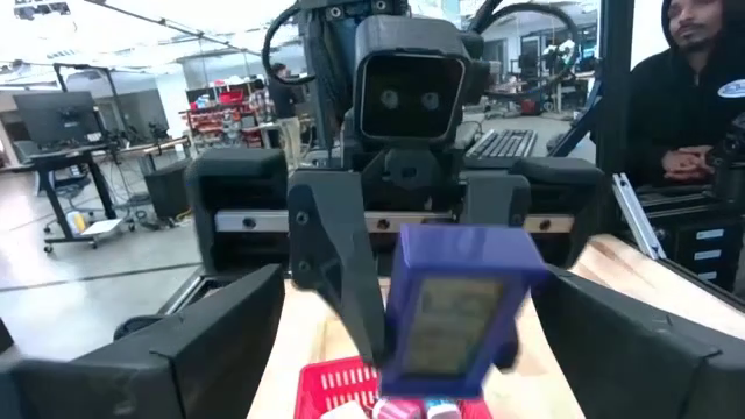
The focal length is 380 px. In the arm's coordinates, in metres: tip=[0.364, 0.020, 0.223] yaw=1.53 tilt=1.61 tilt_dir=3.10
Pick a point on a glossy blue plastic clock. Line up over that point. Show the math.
Glossy blue plastic clock: at (469, 268)
Where the gripper would land: (423, 371)
Gap right in the image ≈ 0.014 m
Gap up in the image ≈ -0.015 m, after correcting for the viewing angle (in raw pixels, the point is above the landing spot)
Image right, in the arm's axes = (cos(yaw), sin(yaw)) = (cos(1.53), sin(1.53)) = (0.041, 0.999)
Image up, in the arm's axes = (-sin(yaw), cos(yaw)) = (-0.999, 0.041)
Move = gap right × image right + gap up × image up = 0.014 × (0.041, 0.999) + (-0.015) × (-0.999, 0.041) = (0.016, 0.013) m
Goal = tip + move = (0.364, 0.020) + (0.016, 0.013) = (0.380, 0.033) m
Distance to move = √(0.016² + 0.013²) = 0.021 m
Lined up already (within 0.02 m)? 0.021 ≥ 0.02, so no
